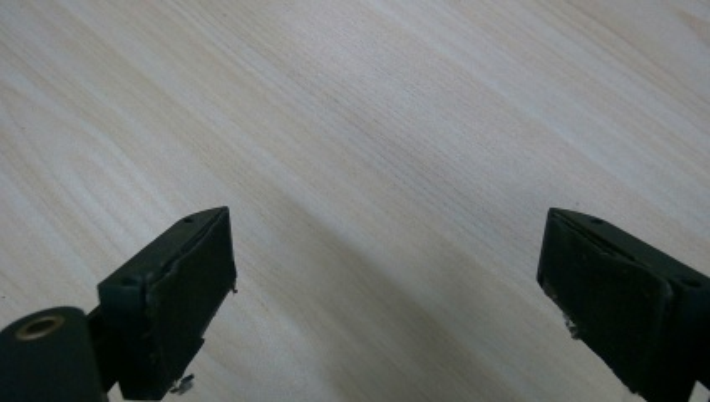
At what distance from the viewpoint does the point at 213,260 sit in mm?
82

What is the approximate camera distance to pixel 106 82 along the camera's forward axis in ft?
0.490

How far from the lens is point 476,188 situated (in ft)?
0.437

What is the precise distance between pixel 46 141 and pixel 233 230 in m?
0.088

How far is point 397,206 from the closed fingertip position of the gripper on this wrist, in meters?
0.023

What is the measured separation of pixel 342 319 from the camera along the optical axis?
0.128 metres

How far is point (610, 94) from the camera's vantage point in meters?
0.136

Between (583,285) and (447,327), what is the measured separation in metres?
0.058

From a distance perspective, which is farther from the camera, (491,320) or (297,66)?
(297,66)

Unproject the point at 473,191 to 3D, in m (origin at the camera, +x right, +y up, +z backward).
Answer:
(0.043, 0.003, -0.133)

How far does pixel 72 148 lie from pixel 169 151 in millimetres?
41

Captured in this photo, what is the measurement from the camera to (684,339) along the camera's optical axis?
5.8 cm

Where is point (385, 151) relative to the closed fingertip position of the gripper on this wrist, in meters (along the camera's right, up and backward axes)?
(0.003, 0.025, -0.025)

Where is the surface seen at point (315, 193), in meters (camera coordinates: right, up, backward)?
(-0.014, 0.003, -0.136)

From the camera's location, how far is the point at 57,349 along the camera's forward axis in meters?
0.052

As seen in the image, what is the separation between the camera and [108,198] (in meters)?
0.141

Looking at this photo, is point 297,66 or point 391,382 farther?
point 297,66

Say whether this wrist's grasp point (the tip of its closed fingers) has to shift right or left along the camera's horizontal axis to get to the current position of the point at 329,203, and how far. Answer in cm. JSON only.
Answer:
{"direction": "left", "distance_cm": 1.8}

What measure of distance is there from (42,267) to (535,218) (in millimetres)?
185

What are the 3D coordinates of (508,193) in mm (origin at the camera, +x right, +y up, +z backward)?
(56, 3, -132)

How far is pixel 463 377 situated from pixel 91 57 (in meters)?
0.192

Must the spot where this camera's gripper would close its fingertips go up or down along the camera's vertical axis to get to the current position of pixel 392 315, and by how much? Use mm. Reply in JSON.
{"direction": "down", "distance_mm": 34}

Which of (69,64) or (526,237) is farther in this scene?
(69,64)

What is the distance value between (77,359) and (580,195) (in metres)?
0.147

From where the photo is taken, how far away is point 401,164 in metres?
0.136
